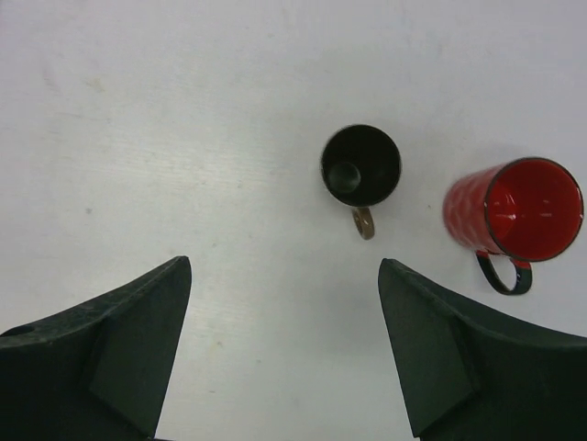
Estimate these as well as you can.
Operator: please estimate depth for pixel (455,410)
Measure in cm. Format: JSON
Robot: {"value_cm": 8.2}
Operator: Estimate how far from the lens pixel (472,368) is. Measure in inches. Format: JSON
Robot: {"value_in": 2.9}
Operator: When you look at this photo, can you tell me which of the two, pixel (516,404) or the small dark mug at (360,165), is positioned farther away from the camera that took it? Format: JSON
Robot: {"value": "small dark mug at (360,165)"}
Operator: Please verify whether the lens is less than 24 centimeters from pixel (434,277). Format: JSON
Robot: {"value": false}
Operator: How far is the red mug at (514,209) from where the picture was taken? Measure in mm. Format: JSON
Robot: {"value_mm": 370}
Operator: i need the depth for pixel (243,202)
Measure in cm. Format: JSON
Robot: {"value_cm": 36.2}
